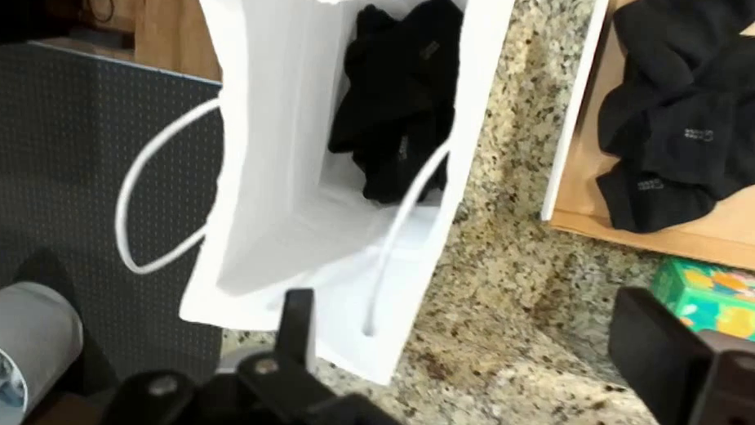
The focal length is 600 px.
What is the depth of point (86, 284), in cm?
197.5
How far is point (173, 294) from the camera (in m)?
1.902
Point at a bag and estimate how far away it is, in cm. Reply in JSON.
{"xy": [293, 233], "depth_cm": 53.2}
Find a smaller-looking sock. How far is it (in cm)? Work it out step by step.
Pixel: (652, 204)
Endpoints: (643, 232), (660, 178)
Size in the image = √((660 - 643)² + (232 - 178)²) = 57 px
Real size ≈ 5.5 cm
Distance = focal length · real size / size in the image = 600 · 5.5 / 57 = 57.9 cm
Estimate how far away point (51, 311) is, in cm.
195.8
